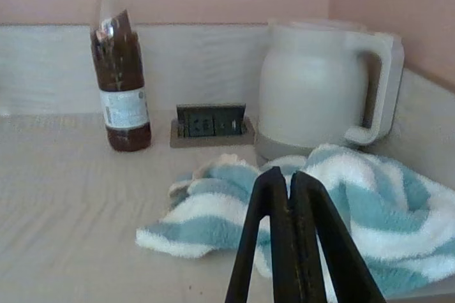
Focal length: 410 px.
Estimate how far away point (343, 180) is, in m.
0.324
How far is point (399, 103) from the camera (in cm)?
46.9
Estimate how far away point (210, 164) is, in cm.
46.6
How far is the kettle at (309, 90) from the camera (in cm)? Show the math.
Actual size ≈ 17.2 cm
Edge pixels: (260, 86), (396, 98)
Apparent size = sqrt((396 - 260)^2 + (98 - 86)^2) = 137 px
Depth = focal length * actual size / apparent size = 410 * 17.2 / 137 = 51.5 cm
